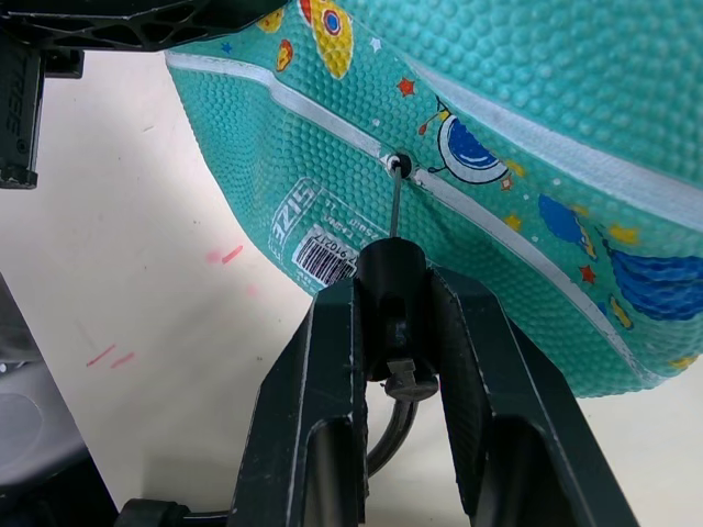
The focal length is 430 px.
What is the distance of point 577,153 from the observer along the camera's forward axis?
0.07m

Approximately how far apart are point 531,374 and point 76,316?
26.1 cm

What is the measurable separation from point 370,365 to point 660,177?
6.0cm

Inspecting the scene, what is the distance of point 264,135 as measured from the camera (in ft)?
0.45

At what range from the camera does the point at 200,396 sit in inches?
8.90

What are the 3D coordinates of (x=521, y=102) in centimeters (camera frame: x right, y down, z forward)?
(2.6, -2.4, 6.6)

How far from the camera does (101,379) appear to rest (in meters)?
0.24

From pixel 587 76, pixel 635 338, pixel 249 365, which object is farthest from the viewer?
pixel 249 365

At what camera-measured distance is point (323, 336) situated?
0.238ft

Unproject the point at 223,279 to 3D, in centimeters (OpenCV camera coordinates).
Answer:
(-6.8, 1.0, 23.0)

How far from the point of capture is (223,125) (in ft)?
0.48

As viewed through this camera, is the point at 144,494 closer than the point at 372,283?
No

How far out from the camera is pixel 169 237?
240 mm

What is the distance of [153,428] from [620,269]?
0.23 m

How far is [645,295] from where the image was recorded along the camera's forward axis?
82 millimetres

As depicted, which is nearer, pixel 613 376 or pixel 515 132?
pixel 515 132

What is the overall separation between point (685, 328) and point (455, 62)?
2.65 inches
